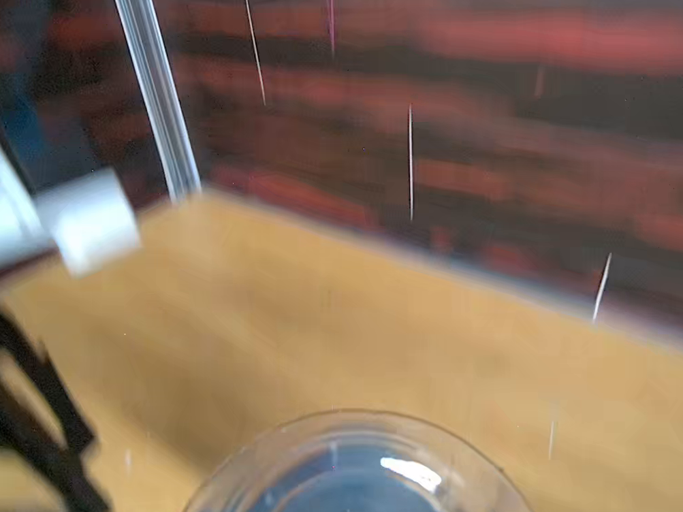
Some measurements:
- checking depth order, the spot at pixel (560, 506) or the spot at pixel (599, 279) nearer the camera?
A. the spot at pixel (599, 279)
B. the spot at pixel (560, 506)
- B
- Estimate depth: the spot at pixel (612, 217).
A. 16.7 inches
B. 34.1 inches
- A
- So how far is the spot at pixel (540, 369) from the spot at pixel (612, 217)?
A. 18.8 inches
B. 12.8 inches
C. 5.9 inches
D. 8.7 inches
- C
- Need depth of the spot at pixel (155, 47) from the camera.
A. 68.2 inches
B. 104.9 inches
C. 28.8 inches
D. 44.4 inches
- C
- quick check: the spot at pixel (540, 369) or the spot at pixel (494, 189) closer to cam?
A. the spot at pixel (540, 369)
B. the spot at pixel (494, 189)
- A
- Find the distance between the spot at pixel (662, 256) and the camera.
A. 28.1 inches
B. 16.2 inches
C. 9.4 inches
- B
